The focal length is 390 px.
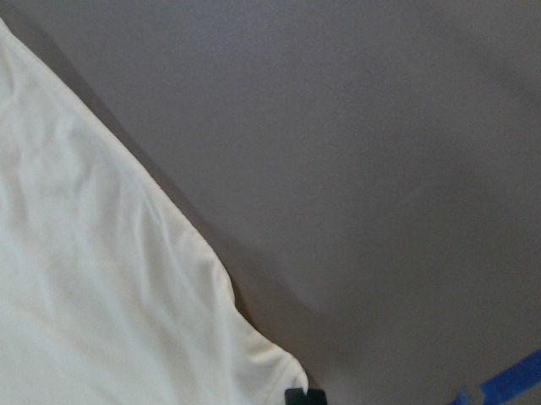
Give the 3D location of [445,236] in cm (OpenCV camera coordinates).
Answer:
(7.0, 1.4, 15.7)

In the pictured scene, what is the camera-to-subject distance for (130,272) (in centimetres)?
18.8

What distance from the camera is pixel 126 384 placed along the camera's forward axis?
18.7 cm

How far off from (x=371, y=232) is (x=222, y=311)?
2.92 inches

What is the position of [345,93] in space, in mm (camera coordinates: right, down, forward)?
(31, -46, 167)

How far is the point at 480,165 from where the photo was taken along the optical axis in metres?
0.15

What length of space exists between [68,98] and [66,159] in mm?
31

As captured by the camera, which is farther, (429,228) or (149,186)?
(149,186)

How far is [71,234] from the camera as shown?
0.20 m

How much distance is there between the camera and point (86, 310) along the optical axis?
0.633 feet

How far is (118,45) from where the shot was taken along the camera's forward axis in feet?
0.63

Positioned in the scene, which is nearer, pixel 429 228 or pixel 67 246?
pixel 429 228

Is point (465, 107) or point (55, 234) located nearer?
point (465, 107)

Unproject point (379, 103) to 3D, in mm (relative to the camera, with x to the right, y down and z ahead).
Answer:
(45, -41, 163)

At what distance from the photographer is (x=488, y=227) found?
0.503 ft

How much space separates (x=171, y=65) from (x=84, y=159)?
0.06 meters

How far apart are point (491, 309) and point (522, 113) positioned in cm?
7.7

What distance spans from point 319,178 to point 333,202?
0.040ft

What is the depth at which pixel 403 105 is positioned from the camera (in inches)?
6.35

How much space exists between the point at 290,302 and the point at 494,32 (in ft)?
0.45

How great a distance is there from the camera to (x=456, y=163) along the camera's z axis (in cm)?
15.6
